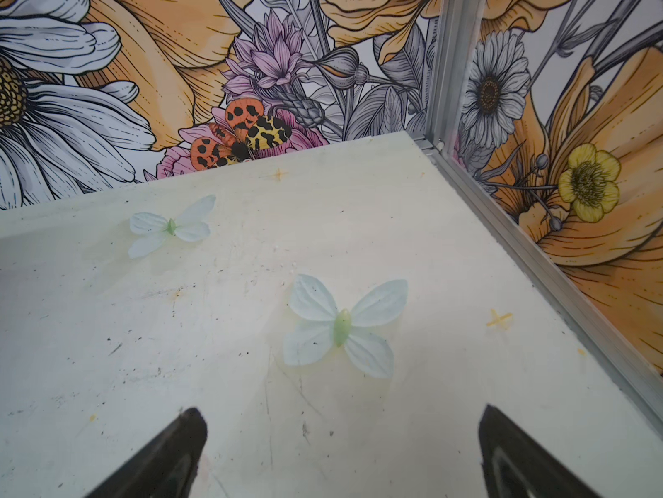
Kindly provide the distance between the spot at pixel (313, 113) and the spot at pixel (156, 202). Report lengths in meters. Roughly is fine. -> roughly 0.24 m
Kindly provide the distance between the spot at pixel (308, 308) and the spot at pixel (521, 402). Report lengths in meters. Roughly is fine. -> roughly 0.16 m
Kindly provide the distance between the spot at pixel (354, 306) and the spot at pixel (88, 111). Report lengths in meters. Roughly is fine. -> roughly 0.40 m
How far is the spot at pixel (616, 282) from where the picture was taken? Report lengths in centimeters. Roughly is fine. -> Roughly 24 cm from the viewpoint.
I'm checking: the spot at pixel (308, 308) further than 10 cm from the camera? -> Yes.
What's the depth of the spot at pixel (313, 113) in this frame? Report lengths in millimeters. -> That's 418 mm.
